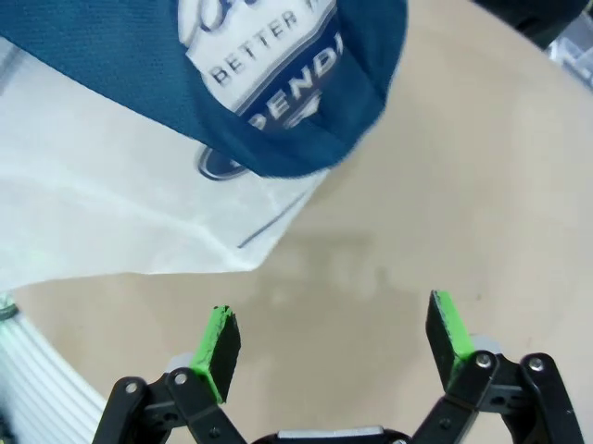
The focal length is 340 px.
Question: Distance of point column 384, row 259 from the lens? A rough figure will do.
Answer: 0.28 m

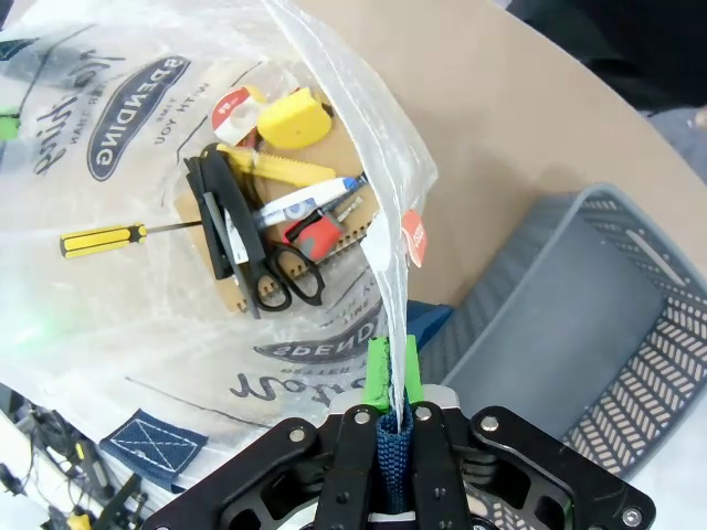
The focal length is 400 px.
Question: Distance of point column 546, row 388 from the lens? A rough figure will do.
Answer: 0.39 m

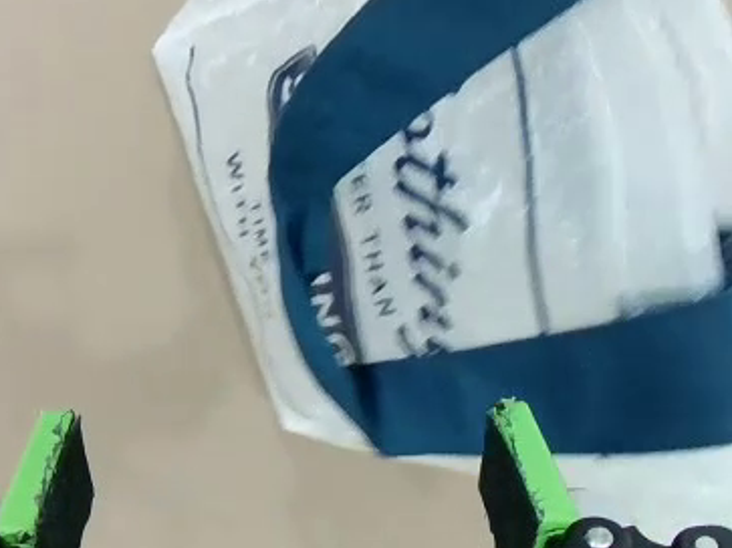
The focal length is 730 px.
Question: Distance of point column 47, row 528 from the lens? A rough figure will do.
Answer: 0.11 m

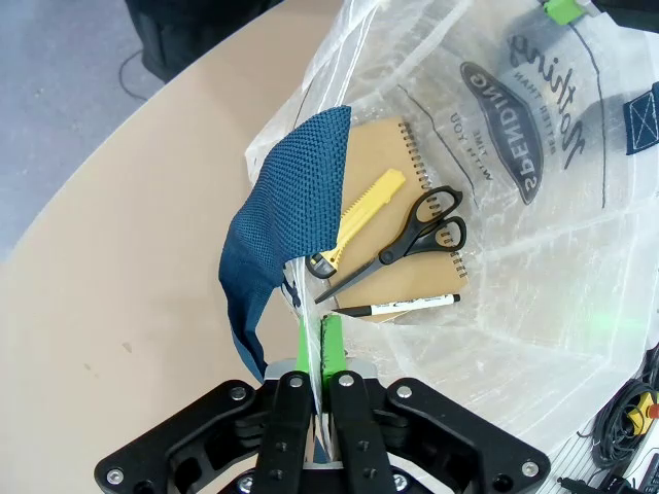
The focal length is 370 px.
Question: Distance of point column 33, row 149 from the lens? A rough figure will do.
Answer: 1.02 m

